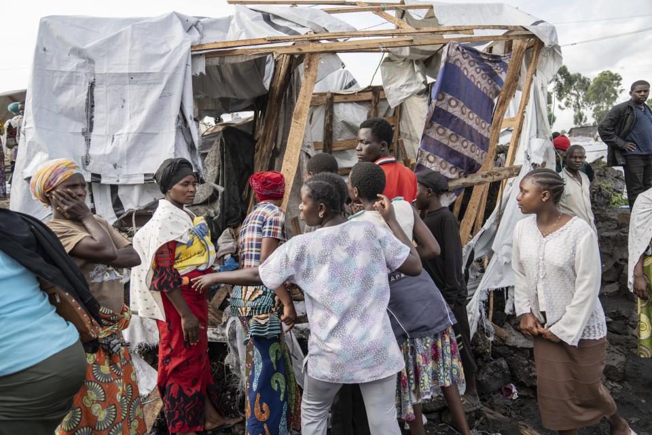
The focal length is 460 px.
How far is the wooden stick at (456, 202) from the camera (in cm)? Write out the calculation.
Edges: (461, 189), (455, 216)
True size ≈ 36.2 cm
Size in the image = sqrt((461 - 455)^2 + (216 - 189)^2) = 28 px
Distance = focal length * true size / size in the image = 460 * 36.2 / 28 = 594.7 cm
